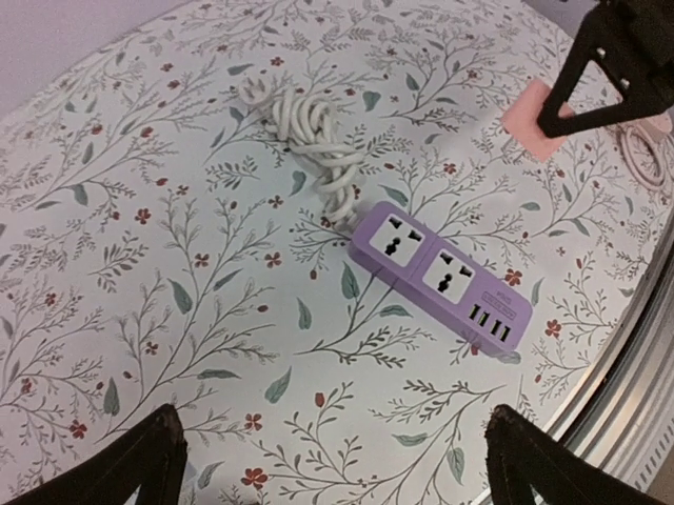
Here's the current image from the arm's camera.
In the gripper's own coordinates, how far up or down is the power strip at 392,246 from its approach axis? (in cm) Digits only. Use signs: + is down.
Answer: 2.8
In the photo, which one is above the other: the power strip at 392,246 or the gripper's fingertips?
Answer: the power strip at 392,246
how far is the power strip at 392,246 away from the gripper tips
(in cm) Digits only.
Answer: 19.4
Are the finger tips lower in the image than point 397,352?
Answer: yes
